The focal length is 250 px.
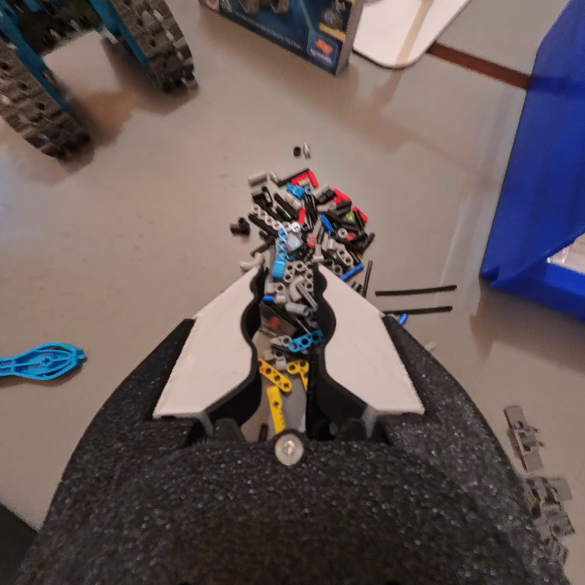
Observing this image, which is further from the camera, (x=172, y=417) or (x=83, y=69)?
(x=83, y=69)

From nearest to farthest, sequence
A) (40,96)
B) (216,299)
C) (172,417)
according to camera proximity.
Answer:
(172,417) < (216,299) < (40,96)

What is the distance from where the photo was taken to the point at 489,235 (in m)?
0.204

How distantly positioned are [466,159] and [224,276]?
9.36 inches

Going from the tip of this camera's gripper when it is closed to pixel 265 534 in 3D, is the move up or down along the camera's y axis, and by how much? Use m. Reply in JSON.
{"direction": "down", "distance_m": 0.055}

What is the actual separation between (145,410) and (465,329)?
0.210m

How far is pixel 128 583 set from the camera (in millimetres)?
36

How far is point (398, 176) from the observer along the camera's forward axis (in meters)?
0.218

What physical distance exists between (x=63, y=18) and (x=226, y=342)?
0.283 metres

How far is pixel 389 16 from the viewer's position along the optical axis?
0.255 m

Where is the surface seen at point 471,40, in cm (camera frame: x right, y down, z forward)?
(18.3, -25.7, 25.1)

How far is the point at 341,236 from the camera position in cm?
20.1

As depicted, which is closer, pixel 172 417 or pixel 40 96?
pixel 172 417

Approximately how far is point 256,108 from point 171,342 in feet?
0.813

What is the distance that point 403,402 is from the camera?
6.5cm

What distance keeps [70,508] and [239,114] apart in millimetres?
284

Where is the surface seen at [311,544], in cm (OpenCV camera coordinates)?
(0.3, 4.1, 4.0)

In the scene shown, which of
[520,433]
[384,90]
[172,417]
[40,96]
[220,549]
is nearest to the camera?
[220,549]

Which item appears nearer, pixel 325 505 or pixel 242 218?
pixel 325 505

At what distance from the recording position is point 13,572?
0.143m

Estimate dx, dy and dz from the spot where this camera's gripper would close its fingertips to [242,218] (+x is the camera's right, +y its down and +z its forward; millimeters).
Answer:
(-39, -45, 46)

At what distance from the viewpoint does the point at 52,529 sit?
0.145ft

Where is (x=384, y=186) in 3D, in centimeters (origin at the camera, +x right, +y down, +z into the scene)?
(8.1, -9.3, 21.6)

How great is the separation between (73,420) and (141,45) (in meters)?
0.296

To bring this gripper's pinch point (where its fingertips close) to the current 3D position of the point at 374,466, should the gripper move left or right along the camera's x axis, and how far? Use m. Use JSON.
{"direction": "right", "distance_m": 0.017}

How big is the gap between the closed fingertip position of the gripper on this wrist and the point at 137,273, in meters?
0.135

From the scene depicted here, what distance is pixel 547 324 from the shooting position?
187mm
